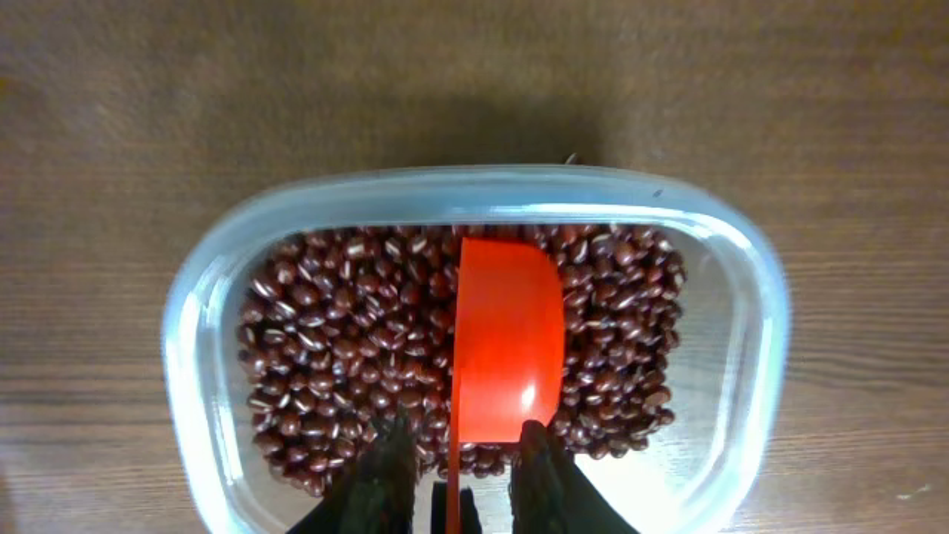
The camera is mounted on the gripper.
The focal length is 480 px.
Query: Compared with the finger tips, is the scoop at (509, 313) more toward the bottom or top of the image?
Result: Top
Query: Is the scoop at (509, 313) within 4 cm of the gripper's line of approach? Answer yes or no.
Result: Yes
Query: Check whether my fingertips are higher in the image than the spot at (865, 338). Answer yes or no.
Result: No
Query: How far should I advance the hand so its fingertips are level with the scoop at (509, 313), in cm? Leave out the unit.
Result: 3.0
